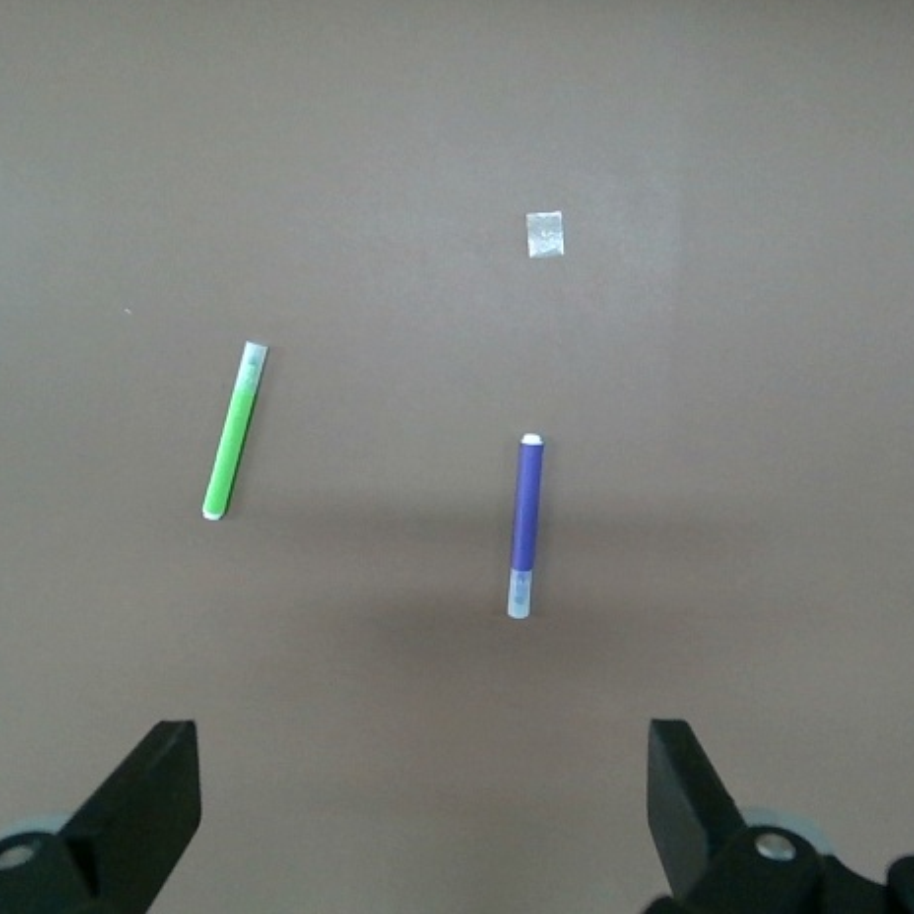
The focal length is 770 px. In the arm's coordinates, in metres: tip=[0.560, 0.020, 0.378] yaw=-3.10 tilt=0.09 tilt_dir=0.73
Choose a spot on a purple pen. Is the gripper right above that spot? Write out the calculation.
Purple pen: at (530, 446)
Going straight down, the gripper lands at: (496, 459)
Error right in the picture ~ 0.024 m
Error up in the picture ~ 0.010 m
Picture right, in the arm's axes = (cos(yaw), sin(yaw)) = (cos(-3.10), sin(-3.10)) = (-0.999, -0.042)
Picture up, in the arm's axes = (-sin(yaw), cos(yaw)) = (0.042, -0.999)
Move = error right * picture right + error up * picture up = 0.024 * (-0.999, -0.042) + 0.010 * (0.042, -0.999) = (-0.024, -0.011) m
Goal = tip + move = (0.560, 0.020) + (-0.024, -0.011) = (0.536, 0.009) m
Length of the move = sqrt((-0.024)**2 + (-0.011)**2) = 0.026 m
Lined up (within 0.02 m)? 0.026 >= 0.02, so no
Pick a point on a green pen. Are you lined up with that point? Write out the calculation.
Green pen: at (255, 353)
Going straight down, the gripper lands at: (496, 459)
Error right in the picture ~ -0.169 m
Error up in the picture ~ 0.077 m
Picture right, in the arm's axes = (cos(yaw), sin(yaw)) = (cos(-3.10), sin(-3.10)) = (-0.999, -0.042)
Picture up, in the arm's axes = (-sin(yaw), cos(yaw)) = (0.042, -0.999)
Move = error right * picture right + error up * picture up = -0.169 * (-0.999, -0.042) + 0.077 * (0.042, -0.999) = (0.172, -0.070) m
Goal = tip + move = (0.560, 0.020) + (0.172, -0.070) = (0.732, -0.050) m
Length of the move = sqrt(0.172**2 + (-0.070)**2) = 0.186 m
Lined up (within 0.02 m)? 0.186 >= 0.02, so no
